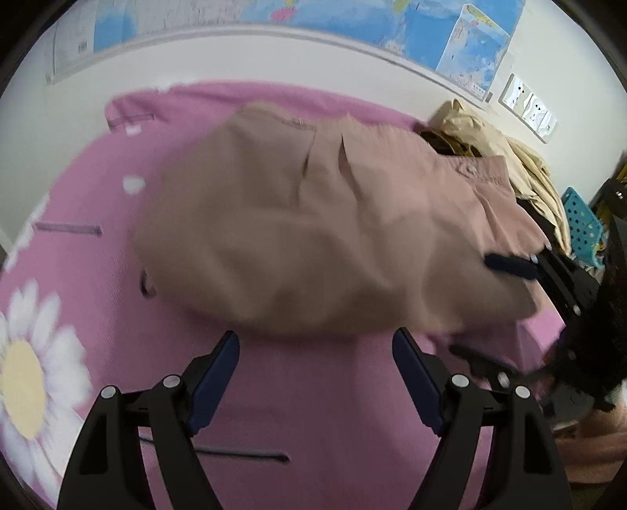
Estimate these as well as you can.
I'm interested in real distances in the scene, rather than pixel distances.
d(point column 450, row 142, point column 394, row 442):
42.0 centimetres
point column 394, row 442/point column 174, row 110 farther from lens:
point column 174, row 110
spatial distance point column 486, row 181 to point column 174, row 110:
49.1 centimetres
far object point column 486, row 181 vs point column 450, row 142:
point column 450, row 142
estimated 3D distance, point column 478, row 159 to point column 371, row 173:
23.2 centimetres
